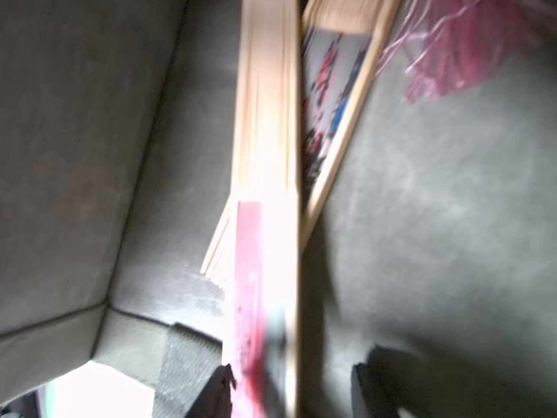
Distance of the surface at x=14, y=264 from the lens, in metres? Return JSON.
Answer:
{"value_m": 0.102}
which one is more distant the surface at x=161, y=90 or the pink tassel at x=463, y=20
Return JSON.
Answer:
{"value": "surface at x=161, y=90"}
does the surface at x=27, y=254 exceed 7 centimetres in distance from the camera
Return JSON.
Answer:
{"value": true}
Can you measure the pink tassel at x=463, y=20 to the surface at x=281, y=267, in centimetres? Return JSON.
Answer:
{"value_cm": 8.7}
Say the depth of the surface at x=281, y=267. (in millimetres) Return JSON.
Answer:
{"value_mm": 98}
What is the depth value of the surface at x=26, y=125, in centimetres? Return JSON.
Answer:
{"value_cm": 9.5}
